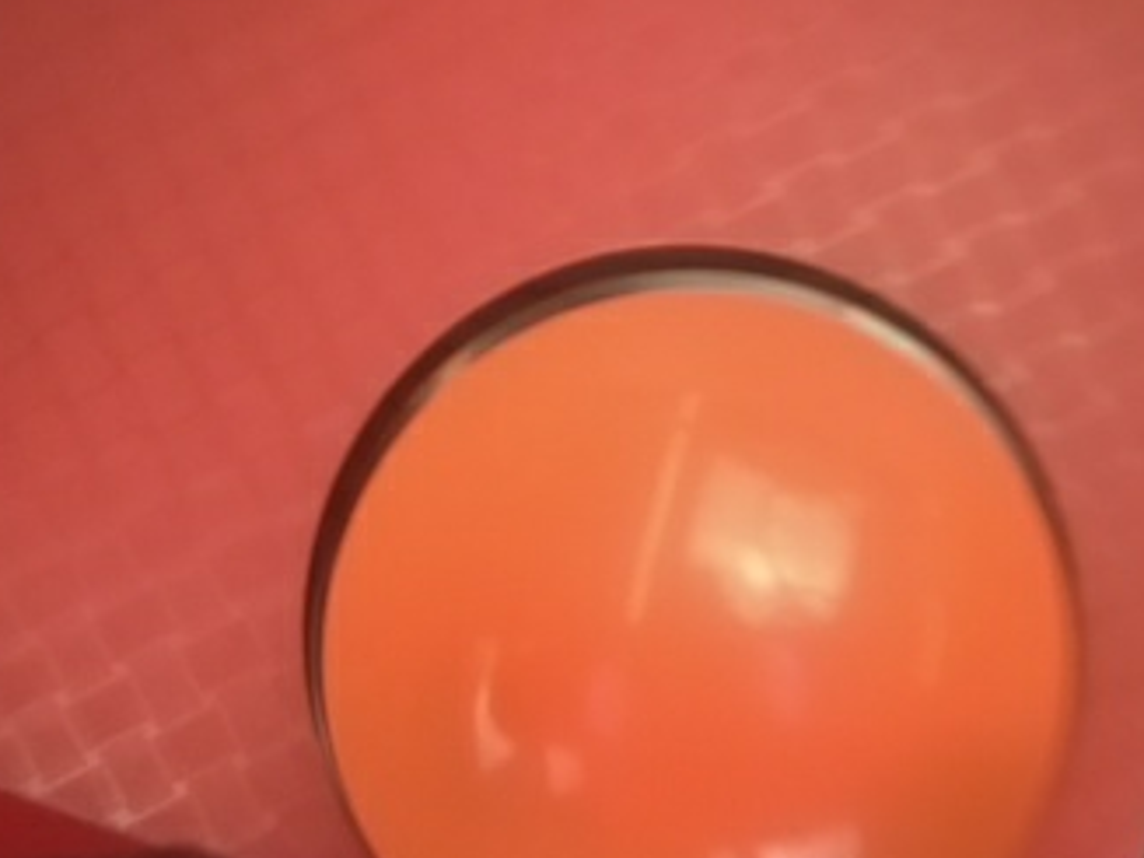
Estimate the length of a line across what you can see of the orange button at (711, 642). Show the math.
Actual size ~ 6.9 cm
Endpoints: (331, 751), (1058, 543)
Size in the image = sqrt((1058 - 331)**2 + (751 - 543)**2) = 756 px
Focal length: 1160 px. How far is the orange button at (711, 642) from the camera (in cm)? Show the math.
Depth = focal length * actual size / size in the image = 1160 * 6.9 / 756 = 10.6 cm
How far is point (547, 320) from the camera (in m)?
0.104
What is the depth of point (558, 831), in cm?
10.2
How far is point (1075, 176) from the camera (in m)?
0.144
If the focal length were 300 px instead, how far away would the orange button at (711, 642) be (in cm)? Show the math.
Depth = focal length * actual size / size in the image = 300 * 6.9 / 756 = 2.7 cm
